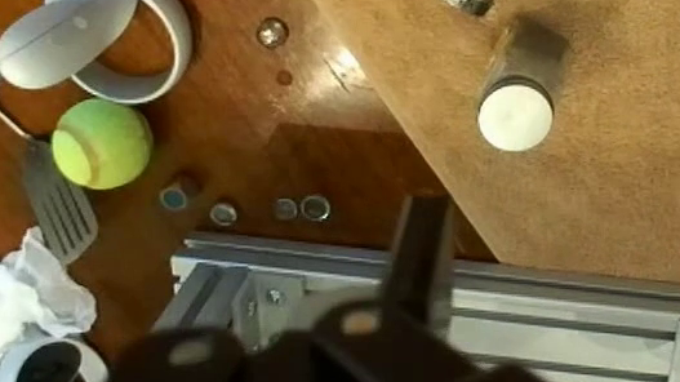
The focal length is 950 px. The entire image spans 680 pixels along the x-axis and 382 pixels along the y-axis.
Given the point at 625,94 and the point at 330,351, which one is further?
the point at 625,94

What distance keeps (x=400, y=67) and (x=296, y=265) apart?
0.550 feet

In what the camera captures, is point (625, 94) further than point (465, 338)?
No

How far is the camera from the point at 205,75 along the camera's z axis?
0.688m

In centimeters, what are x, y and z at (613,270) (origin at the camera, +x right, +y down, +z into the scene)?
(20.1, 6.0, 68.2)

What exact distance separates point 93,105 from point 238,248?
14.5 centimetres

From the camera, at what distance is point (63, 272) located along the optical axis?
2.632ft

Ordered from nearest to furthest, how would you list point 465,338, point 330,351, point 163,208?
point 330,351, point 465,338, point 163,208

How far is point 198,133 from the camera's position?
28.12 inches

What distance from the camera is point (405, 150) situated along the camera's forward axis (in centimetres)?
67.9

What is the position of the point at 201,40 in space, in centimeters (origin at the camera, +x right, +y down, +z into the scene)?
(-9.3, -10.4, 67.6)

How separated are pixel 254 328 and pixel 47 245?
19.0cm

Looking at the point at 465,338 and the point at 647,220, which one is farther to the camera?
the point at 465,338

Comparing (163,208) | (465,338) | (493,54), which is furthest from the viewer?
(163,208)

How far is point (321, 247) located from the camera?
2.405 feet

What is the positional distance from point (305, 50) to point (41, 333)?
0.334 m

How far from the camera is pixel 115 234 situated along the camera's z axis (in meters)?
0.779

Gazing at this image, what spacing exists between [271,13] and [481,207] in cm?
20.0

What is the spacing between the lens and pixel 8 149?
0.761 metres

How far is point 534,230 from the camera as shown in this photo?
682 millimetres

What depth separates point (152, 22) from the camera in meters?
0.676

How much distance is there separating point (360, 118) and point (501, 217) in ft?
0.408

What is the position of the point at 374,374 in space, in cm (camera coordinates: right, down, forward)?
(0.4, 2.0, 10.7)
